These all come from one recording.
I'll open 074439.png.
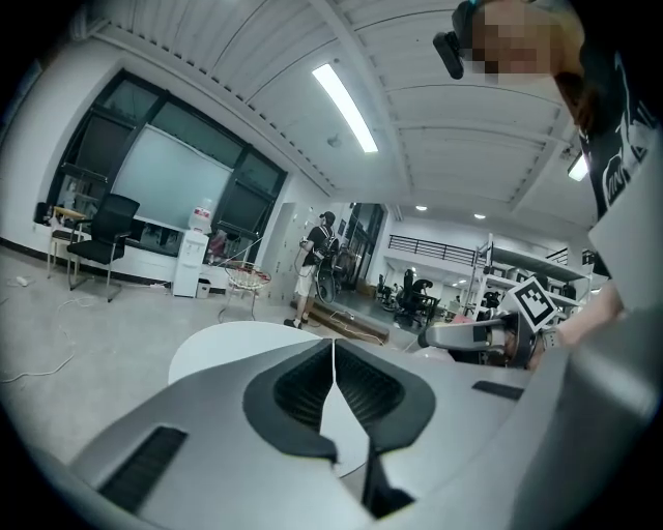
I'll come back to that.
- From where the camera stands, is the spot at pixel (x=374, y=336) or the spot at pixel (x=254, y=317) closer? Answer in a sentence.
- The spot at pixel (x=254, y=317) is nearer.
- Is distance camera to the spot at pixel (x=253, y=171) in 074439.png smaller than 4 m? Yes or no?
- Yes
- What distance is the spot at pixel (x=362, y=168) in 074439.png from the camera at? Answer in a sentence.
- The spot at pixel (x=362, y=168) in 074439.png sits about 2.66 m away.
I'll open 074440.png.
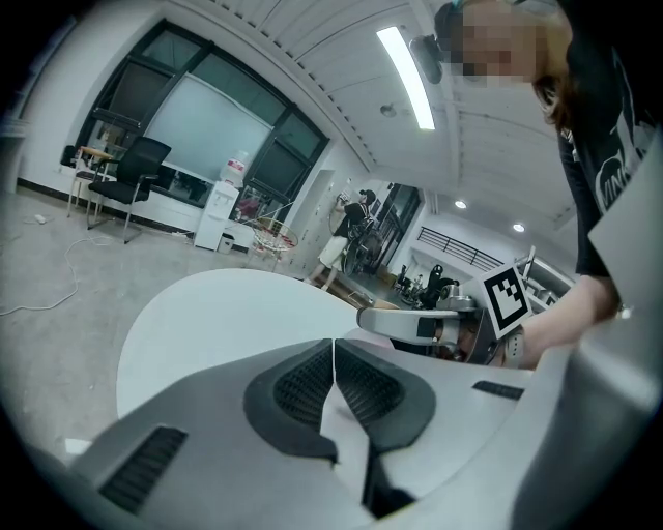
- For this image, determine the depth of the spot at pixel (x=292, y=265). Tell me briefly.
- 2.57 m from the camera.
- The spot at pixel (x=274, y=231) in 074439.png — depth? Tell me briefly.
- Close to 2.66 m.
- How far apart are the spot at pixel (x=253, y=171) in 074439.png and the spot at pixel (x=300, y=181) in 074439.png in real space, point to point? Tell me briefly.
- Roughly 0.96 m in a straight line.
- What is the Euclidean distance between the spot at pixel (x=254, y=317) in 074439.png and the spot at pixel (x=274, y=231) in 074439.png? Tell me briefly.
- Roughly 1.52 m in a straight line.
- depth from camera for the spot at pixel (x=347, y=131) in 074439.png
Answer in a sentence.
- It's about 1.86 m away.
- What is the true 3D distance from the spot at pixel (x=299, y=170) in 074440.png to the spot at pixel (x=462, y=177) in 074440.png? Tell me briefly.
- About 2.92 m, straight-line.
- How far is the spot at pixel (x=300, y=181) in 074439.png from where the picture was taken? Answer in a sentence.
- It's 2.97 m away.
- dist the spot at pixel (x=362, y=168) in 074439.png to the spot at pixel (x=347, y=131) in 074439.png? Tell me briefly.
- Roughly 0.88 m in a straight line.
